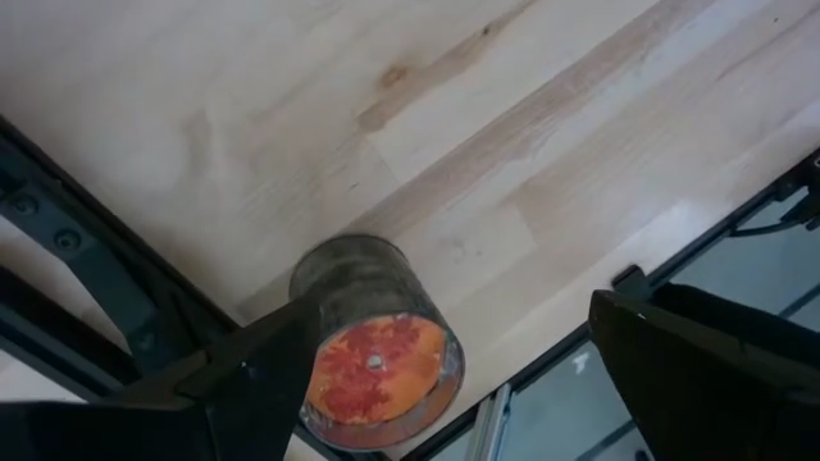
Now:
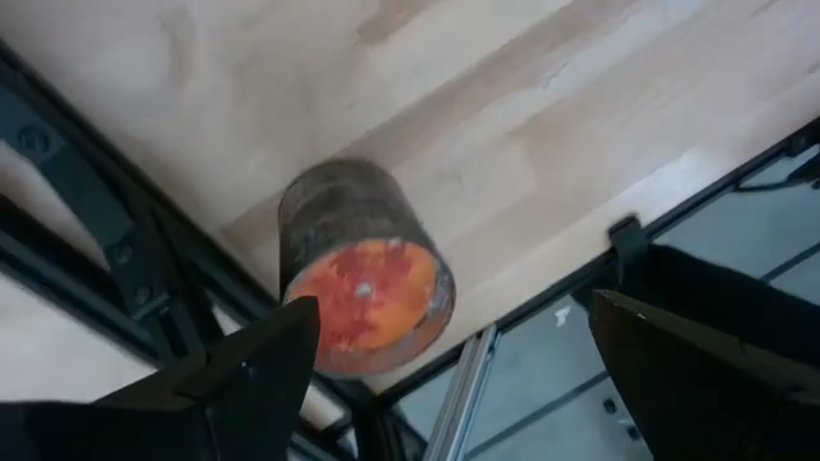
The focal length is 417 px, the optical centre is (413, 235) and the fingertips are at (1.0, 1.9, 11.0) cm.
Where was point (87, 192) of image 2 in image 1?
[112, 283]
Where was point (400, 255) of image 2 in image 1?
[407, 327]
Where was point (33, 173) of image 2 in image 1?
[64, 270]
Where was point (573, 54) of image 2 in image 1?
[557, 124]
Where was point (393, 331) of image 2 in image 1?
[406, 399]
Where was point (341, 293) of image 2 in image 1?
[353, 366]
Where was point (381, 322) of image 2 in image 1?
[393, 391]
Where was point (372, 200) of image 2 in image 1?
[378, 274]
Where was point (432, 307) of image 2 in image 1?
[443, 374]
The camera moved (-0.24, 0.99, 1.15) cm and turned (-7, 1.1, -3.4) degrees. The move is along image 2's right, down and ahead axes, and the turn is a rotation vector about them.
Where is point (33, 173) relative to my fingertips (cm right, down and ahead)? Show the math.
Match in image 1: (64, 270)
Lens distortion: small
Corrected for the turn = (64, 270) rotated by (7, -1.1, 3.4) degrees = (50, 198)
Shift in y = 198 − 173 = 25 px
Pixels from centre = 198 − 235 = -37 px
Depth = (focal length × move down − pixels from centre × move ahead) ÷ shift = (417 × 0.99 − (-37) × 1.15) ÷ 25 = (412.83 − (-42.55)) ÷ 25 = 455.38 ÷ 25 = 18.2 cm
Right of the camera ≈ -16.8 cm
Down from the camera ≈ -2.7 cm
From the fingertips = (right, down, depth) − fingertips = (-16.8, -2.7, 18.2) − (1.0, 1.9, 11.0) = (-17.8, -4.6, 7.2) cm
Between the fingers? no
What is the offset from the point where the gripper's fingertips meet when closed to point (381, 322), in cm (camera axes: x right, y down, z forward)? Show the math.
Match in image 1: (393, 391)
Lens distortion: small, but the point shifts too little to triangulate reliably
Estimated depth ≈ 18.8 cm
Right of the camera = (x − centre x) × depth ÷ focal length = (381 − 413) × 18.8 ÷ 417 = -1.4 cm
Down from the camera = (y − centre y) × depth ÷ focal length = (322 − 235) × 18.8 ÷ 417 = 3.9 cm
From the fingertips = (right, down, depth) − fingertips = (-1.4, 3.9, 18.8) − (1.0, 1.9, 11.0) = (-2.4, 2.0, 7.8) cm
Between the fingers? no
